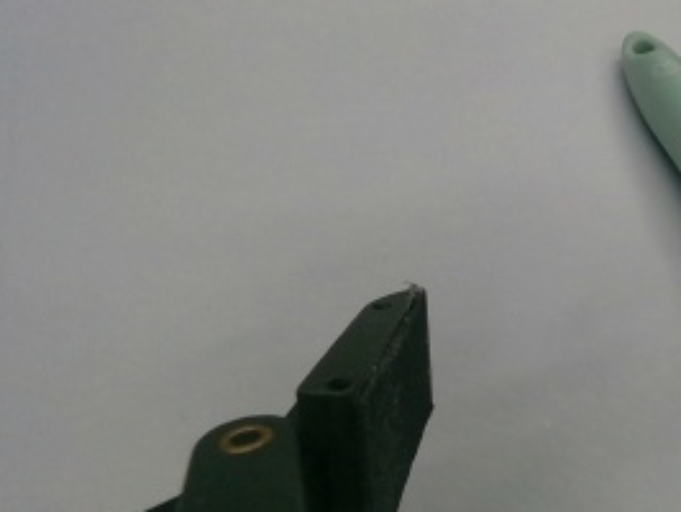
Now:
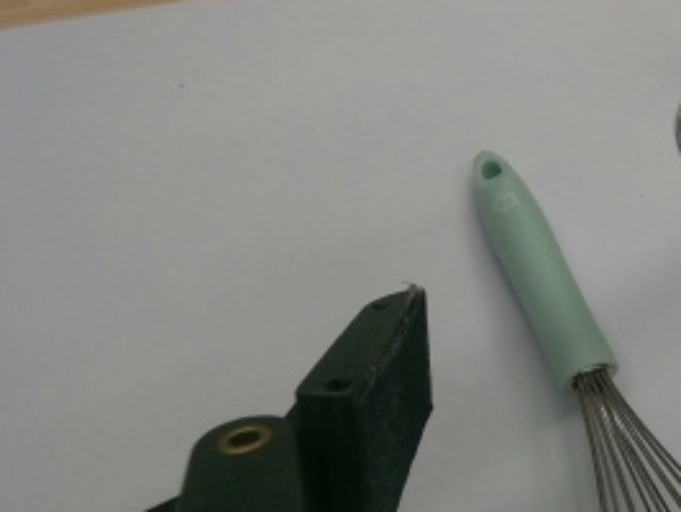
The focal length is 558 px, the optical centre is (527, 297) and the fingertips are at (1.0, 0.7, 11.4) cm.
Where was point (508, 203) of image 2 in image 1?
[667, 70]
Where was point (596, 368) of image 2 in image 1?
out of view
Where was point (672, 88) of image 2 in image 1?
out of view
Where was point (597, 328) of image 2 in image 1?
out of view
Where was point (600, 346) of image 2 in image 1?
out of view
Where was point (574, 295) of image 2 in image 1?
out of view
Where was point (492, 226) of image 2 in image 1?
[646, 95]
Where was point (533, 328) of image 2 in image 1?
out of view
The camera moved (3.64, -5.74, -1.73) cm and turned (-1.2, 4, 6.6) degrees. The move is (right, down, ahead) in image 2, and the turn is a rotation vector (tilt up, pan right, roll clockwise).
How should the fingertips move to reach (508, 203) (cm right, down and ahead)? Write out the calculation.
Match in image 1: (667, 70)
Lens distortion: small
Without the rotation = (667, 70) rotated by (1.2, -4, -6.6) degrees = (600, 47)
Shift in y = 47 - 203 = -156 px
Pixels from centre = 47 - 297 = -250 px
Depth = (focal length × move down - pixels from centre × move ahead) / shift = (558 × (-5.74) - (-250) × (-1.73)) / (-156) = (-3202.92 - 432.5) / (-156) = -3635.42 / (-156) = 23.3 cm
Right of the camera = (x - centre x) × depth / focal length = (508 - 527) × 23.3 / 558 = -0.8 cm
Down from the camera = (y - centre y) × depth / focal length = (203 - 297) × 23.3 / 558 = -3.9 cm
Offset = (right, down, depth) - fingertips = (-0.8, -3.9, 23.3) - (1.0, 0.7, 11.4) = (-1.8, -4.6, 11.9) cm
Would the fingertips close on that exact spot? no
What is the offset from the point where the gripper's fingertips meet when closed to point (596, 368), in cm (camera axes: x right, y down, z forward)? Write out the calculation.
Match in image 1: out of view, so can't triangulate
Estimated depth ≈ 19.2 cm
Right of the camera = (x - centre x) × depth / focal length = (596 - 527) × 19.2 / 558 = 2.4 cm
Down from the camera = (y - centre y) × depth / focal length = (368 - 297) × 19.2 / 558 = 2.4 cm
Offset = (right, down, depth) - fingertips = (2.4, 2.4, 19.2) - (1.0, 0.7, 11.4) = (1.4, 1.7, 7.8) cm
Would the fingertips close on that exact spot? no
